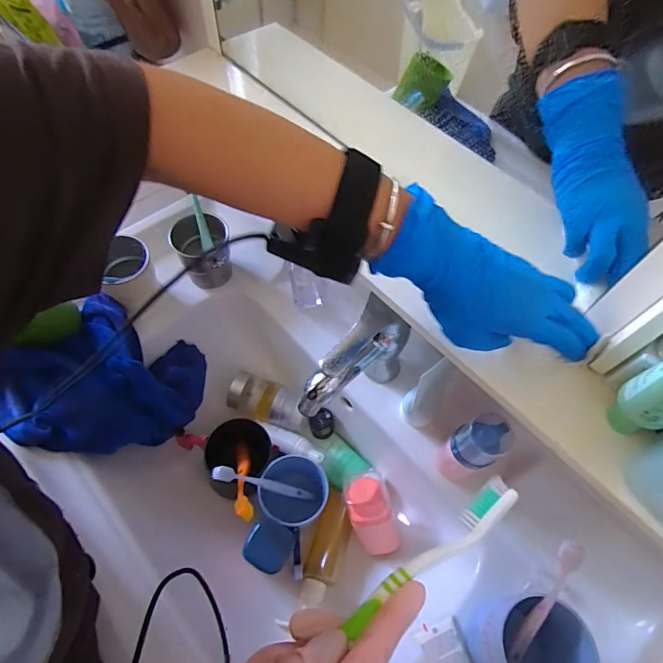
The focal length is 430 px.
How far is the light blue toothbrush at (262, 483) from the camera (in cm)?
54.4
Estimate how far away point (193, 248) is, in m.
0.573
